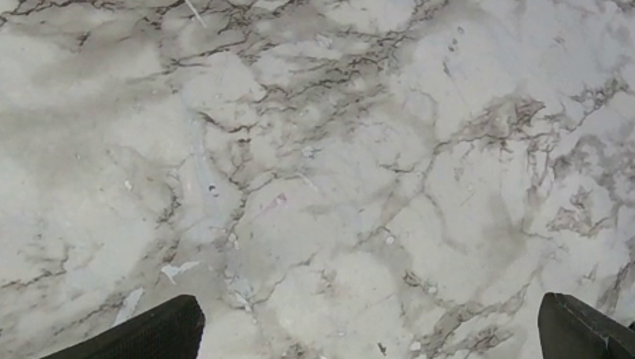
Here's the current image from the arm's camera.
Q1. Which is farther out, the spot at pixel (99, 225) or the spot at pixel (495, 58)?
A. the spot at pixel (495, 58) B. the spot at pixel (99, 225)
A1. A.

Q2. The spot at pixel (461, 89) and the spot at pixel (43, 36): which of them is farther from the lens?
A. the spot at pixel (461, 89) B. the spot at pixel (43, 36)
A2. A.

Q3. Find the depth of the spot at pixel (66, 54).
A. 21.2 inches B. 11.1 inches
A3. B.

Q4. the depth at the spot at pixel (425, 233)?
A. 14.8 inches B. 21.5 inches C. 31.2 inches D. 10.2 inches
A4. A.

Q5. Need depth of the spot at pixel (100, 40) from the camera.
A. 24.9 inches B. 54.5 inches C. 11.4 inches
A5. C.

